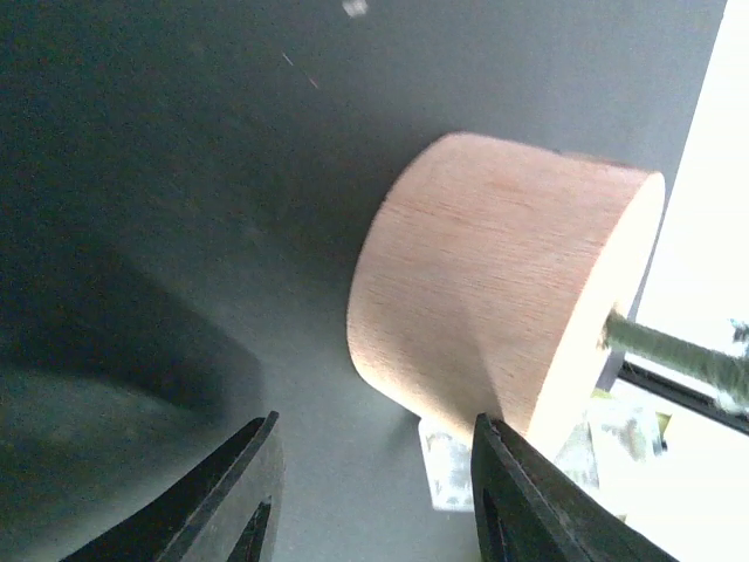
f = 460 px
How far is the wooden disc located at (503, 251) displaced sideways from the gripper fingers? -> Just about 2.5 centimetres to the right.
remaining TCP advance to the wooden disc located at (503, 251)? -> 1.6 centimetres from the fingertips.
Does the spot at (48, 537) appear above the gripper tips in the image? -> No.
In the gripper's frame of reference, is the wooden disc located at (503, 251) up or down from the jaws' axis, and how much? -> You'd move 3.7 centimetres up.
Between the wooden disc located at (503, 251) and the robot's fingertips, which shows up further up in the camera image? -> The wooden disc located at (503, 251) is further up in the camera image.
